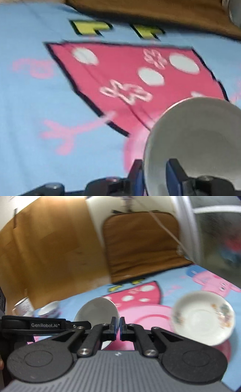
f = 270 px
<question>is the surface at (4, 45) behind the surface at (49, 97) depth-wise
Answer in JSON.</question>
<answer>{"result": true}</answer>
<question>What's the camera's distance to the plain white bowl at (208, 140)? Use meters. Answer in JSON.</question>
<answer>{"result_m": 0.177}</answer>
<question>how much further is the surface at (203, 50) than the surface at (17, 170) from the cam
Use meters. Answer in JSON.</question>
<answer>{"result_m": 0.221}</answer>
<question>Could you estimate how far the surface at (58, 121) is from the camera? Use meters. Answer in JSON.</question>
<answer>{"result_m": 0.202}</answer>
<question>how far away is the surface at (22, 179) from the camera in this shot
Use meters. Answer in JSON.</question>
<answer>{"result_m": 0.158}</answer>
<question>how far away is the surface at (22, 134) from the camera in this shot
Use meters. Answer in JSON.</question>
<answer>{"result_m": 0.182}</answer>
